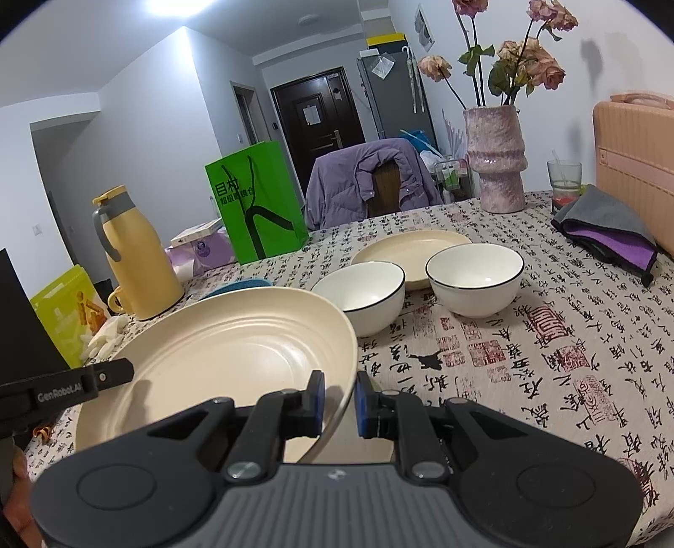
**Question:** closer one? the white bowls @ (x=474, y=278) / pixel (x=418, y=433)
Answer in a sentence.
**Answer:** Pixel (x=418, y=433) is nearer the lens.

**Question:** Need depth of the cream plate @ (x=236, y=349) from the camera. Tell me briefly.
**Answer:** 0.205 m.

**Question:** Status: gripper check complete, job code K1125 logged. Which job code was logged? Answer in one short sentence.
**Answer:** The logged job code was K1125.

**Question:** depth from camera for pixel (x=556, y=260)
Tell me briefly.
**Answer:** Roughly 0.393 m from the viewpoint.

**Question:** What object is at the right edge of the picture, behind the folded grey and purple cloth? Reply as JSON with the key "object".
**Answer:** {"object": "suitcase"}

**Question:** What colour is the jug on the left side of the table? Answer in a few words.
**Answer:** Yellow with a grey top

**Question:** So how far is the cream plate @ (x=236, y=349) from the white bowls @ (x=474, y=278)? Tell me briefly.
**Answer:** 0.303 m or so.

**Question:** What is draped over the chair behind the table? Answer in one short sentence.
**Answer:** A jacket is draped over the chair.

